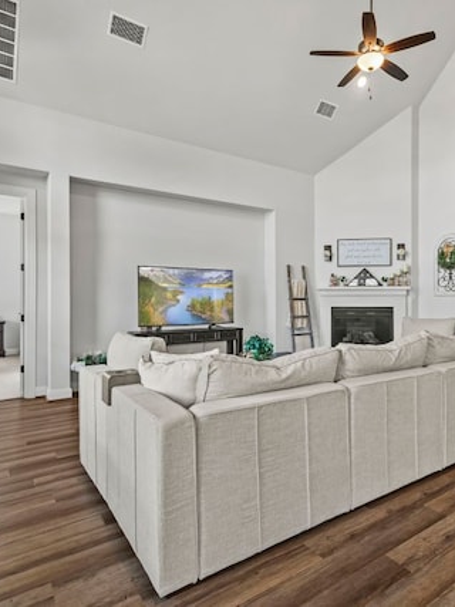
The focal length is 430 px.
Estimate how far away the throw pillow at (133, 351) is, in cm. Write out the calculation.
Edges: (106, 350), (166, 350)
True span: about 38.3 cm
Span in pixels = 166 - 106 = 60 px
Depth = focal length * true span / span in pixels = 430 * 38.3 / 60 = 274.5 cm
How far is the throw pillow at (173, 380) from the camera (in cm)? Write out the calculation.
Edges: (137, 369), (201, 369)
True span: about 29.1 cm
Span in pixels = 201 - 137 = 64 px
Depth = focal length * true span / span in pixels = 430 * 29.1 / 64 = 195.5 cm
